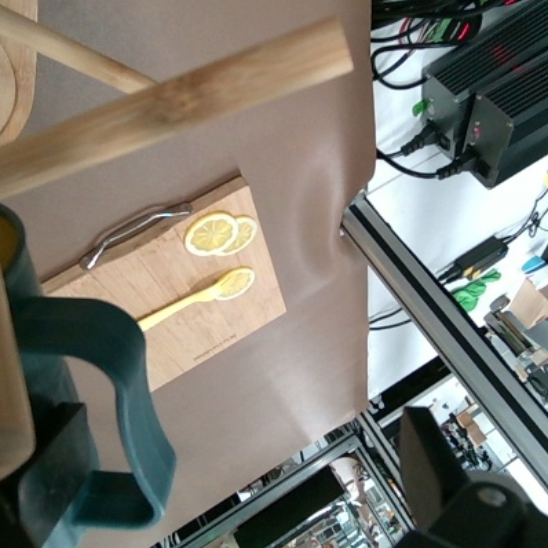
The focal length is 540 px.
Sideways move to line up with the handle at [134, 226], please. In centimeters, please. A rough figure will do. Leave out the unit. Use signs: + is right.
-13
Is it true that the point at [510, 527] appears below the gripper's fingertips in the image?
yes
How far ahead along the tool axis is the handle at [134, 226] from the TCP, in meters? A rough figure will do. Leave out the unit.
0.35
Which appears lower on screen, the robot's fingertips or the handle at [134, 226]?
the robot's fingertips
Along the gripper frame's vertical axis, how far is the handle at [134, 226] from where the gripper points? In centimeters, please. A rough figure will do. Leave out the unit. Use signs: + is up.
4
